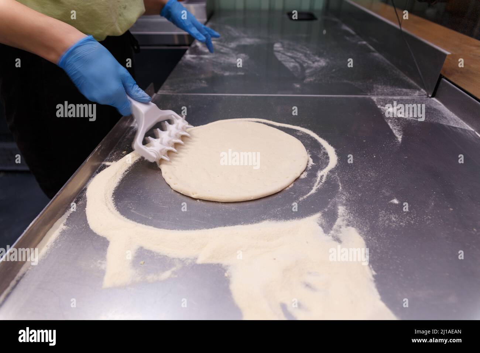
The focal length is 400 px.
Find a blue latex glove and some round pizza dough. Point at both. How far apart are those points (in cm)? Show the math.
Blue latex glove: at (100, 76), depth ≈ 72.4 cm
Round pizza dough: at (235, 161), depth ≈ 75.8 cm
Gap in the image plane ≈ 28.6 cm
Depth gap = 75.8 − 72.4 = 3.4 cm
Straight-line distance = √(gap in the image plane² + depth gap²) = √(28.6² + 3.4²) = 28.8 cm
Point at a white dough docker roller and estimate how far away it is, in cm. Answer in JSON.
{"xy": [161, 136], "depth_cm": 78.3}
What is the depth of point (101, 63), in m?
0.721
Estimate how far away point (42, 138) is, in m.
0.929
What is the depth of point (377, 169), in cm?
73.6
